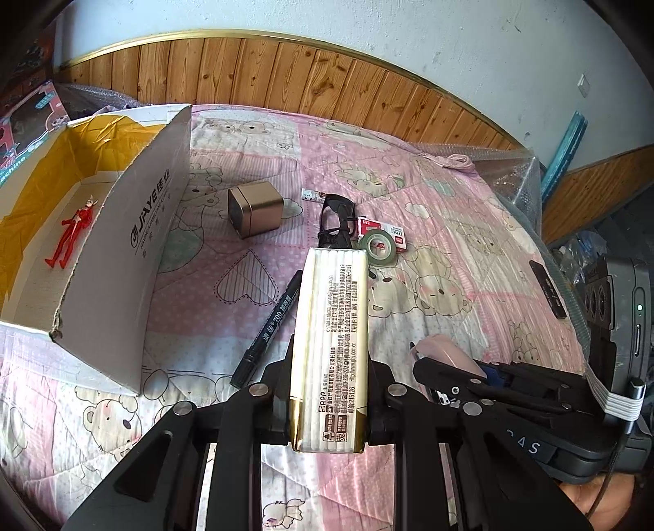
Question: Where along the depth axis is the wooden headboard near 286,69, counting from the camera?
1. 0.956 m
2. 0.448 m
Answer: 2

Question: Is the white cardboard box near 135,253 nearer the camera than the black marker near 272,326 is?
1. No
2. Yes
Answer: 2

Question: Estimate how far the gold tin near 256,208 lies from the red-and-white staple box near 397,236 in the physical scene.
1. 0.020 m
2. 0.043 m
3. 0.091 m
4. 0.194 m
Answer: 4

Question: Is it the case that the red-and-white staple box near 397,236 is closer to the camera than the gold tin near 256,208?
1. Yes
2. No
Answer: 2

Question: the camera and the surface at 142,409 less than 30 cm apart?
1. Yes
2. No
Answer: 1

